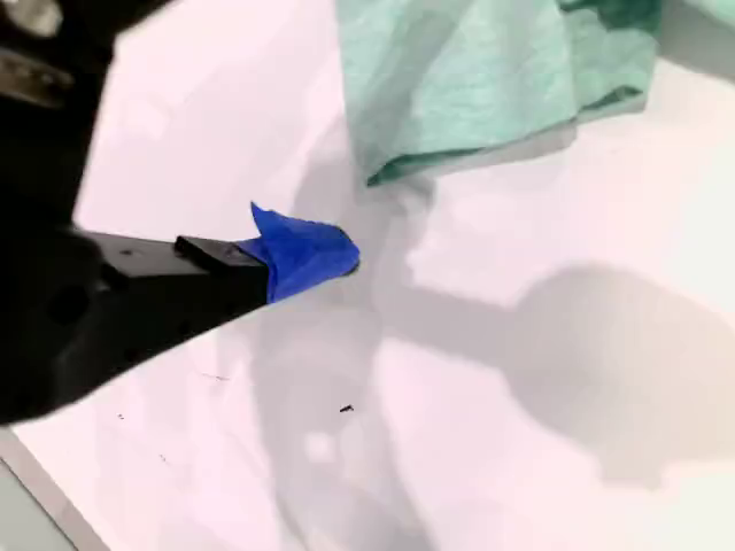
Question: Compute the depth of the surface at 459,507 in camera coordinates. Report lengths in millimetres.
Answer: 121 mm.

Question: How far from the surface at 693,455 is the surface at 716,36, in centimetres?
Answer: 8.7 cm.

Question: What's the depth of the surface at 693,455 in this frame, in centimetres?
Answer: 9.5 cm.

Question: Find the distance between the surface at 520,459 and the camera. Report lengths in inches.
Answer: 4.4 in.

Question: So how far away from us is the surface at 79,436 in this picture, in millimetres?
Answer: 222 mm.

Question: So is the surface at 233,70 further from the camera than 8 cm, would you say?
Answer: Yes.

